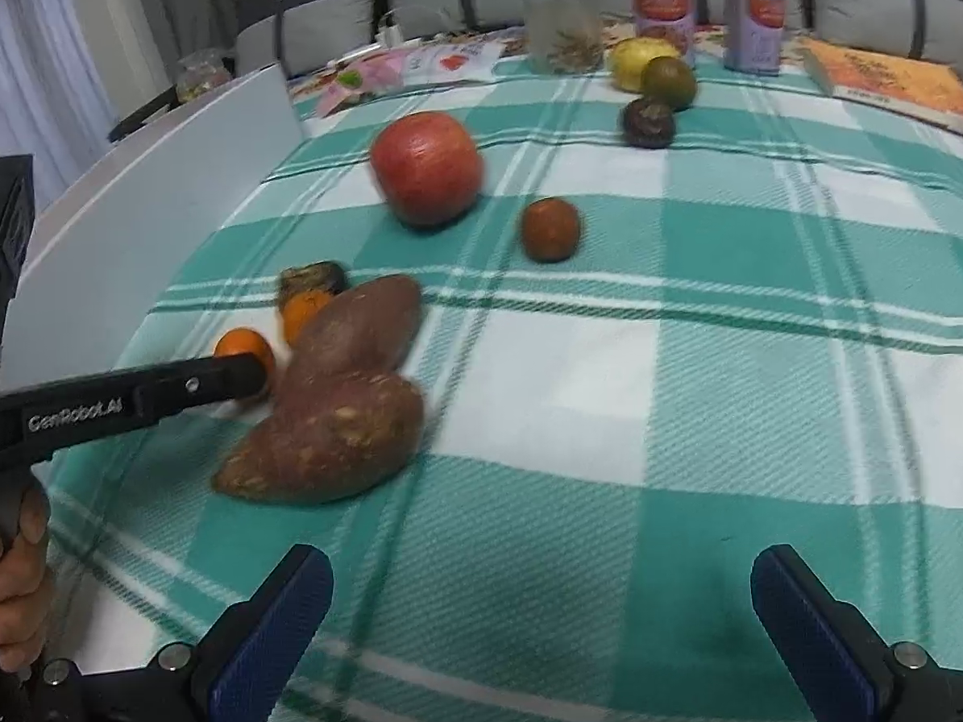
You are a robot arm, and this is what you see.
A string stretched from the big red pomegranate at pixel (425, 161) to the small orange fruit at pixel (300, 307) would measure 9.8 cm.
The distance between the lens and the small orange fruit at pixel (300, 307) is 19.5 cm.
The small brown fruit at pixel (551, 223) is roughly 2.8 cm across.
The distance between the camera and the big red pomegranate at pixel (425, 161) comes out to 22.5 cm.
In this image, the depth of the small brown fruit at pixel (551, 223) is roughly 21.5 cm.
